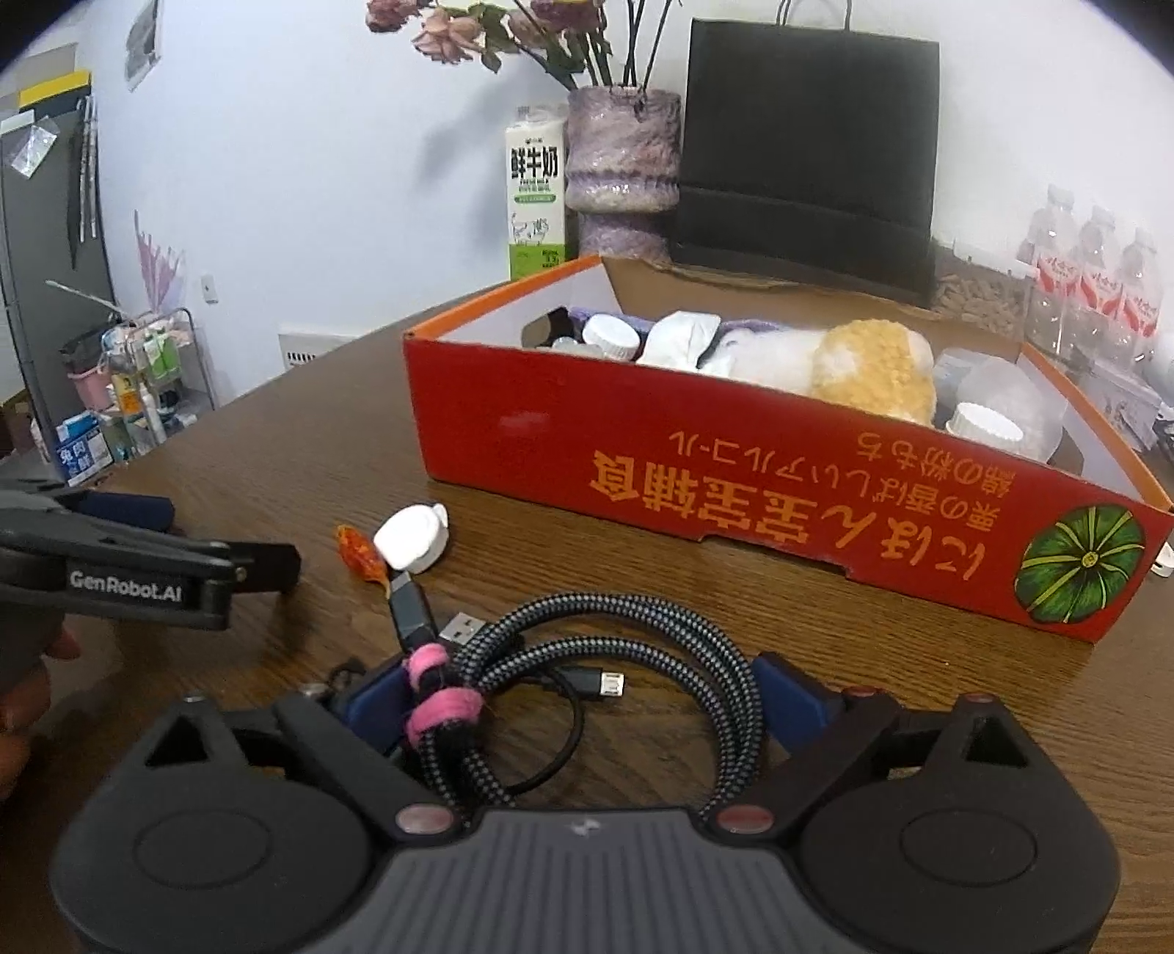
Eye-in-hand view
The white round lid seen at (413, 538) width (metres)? It's about 0.03 metres across.
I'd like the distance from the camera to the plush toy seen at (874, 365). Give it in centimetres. Close to 19 centimetres.
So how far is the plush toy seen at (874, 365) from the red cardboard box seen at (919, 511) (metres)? Approximately 0.07 metres.
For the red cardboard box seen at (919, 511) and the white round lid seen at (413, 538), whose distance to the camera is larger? That's the white round lid.
